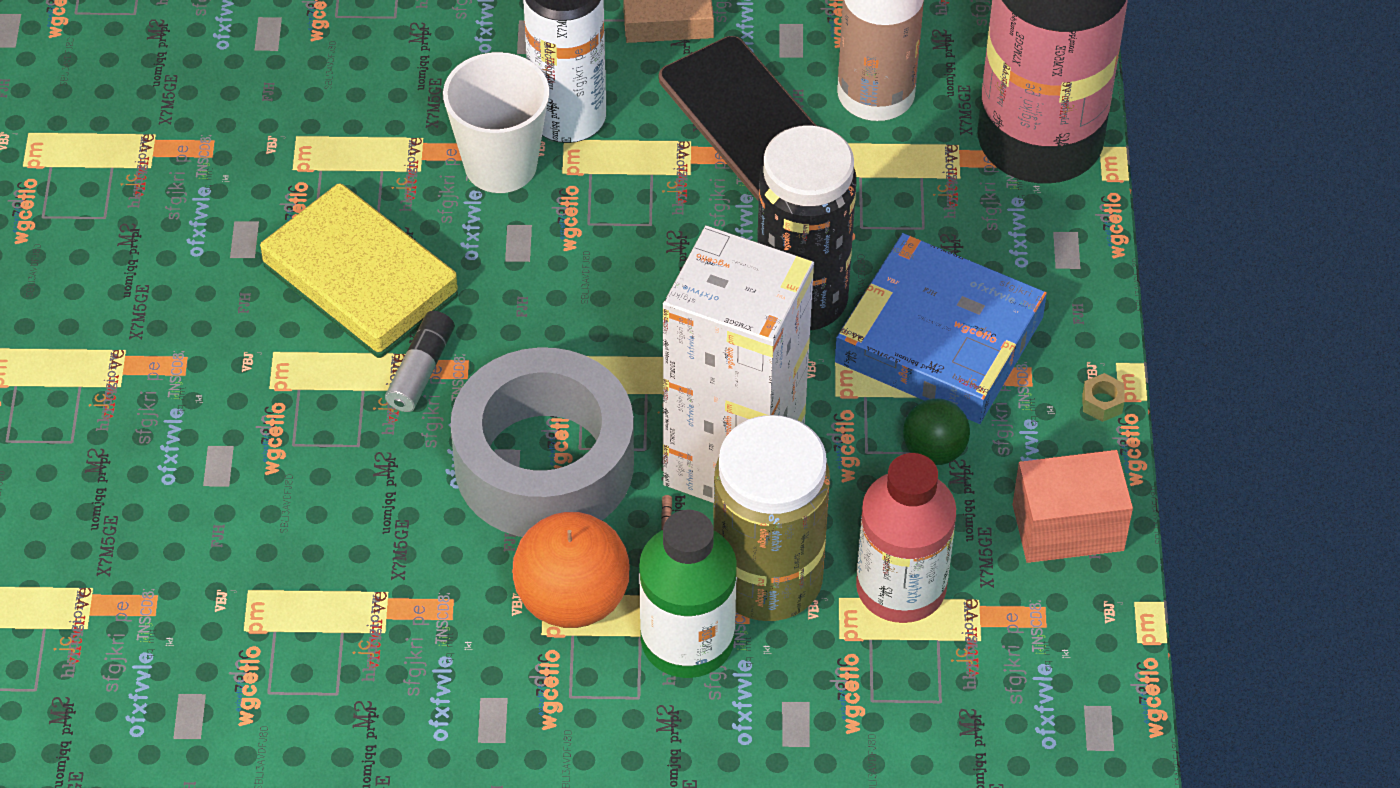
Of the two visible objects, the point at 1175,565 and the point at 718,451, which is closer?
the point at 718,451

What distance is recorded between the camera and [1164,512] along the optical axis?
10.022ft

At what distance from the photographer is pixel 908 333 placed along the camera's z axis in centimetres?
217.0

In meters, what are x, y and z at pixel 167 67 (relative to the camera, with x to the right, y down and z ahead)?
(-0.374, -0.229, 2.337)

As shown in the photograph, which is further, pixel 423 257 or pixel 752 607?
pixel 423 257

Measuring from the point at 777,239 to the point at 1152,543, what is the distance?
0.307 m

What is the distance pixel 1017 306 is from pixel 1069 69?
0.159m

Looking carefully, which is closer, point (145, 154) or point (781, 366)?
point (781, 366)

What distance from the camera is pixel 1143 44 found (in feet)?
11.112

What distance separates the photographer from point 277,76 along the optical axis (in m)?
2.333

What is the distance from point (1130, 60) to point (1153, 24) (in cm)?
5.6

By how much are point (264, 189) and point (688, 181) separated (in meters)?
0.290

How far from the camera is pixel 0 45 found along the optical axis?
2.348 m

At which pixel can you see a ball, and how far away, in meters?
(937, 430), 2.113 meters

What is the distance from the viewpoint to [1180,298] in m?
3.198

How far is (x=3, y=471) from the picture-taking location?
213.7cm

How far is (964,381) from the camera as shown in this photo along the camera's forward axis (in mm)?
2148

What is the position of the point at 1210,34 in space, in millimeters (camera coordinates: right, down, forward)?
(521, -367, 3395)
